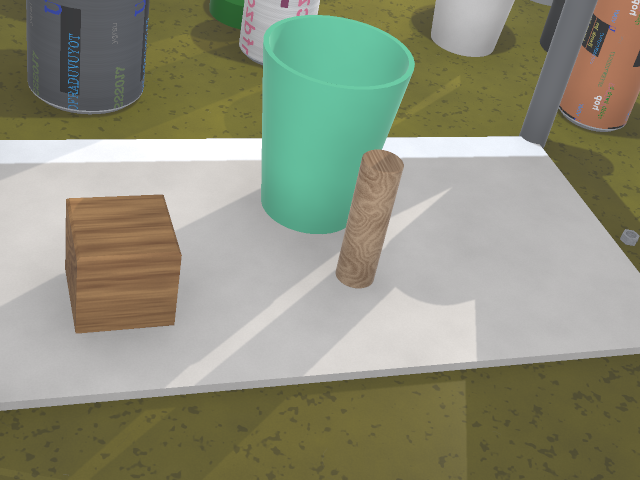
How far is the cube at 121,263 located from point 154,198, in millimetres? 48 mm
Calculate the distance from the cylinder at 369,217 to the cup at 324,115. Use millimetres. 56 mm
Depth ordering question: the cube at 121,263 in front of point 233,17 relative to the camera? yes
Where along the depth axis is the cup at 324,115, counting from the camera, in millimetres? 493 mm
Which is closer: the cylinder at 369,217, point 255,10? the cylinder at 369,217
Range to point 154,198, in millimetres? 475 mm
